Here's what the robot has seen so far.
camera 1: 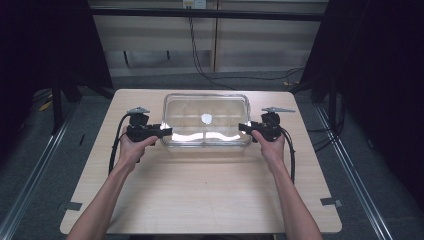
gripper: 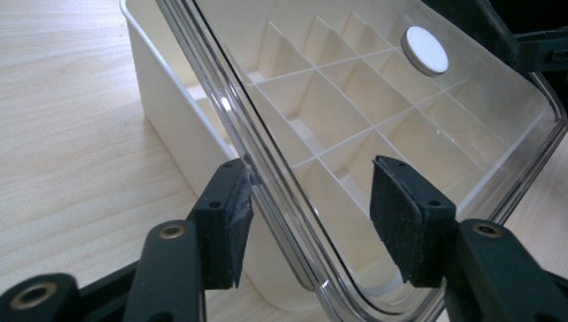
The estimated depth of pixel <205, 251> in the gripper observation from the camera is seven centimetres.
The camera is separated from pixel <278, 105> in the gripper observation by twenty-three centimetres.
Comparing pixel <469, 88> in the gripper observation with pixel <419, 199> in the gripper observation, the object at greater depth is pixel <469, 88> in the gripper observation.
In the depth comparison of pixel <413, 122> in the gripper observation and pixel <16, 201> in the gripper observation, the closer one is pixel <16, 201> in the gripper observation.
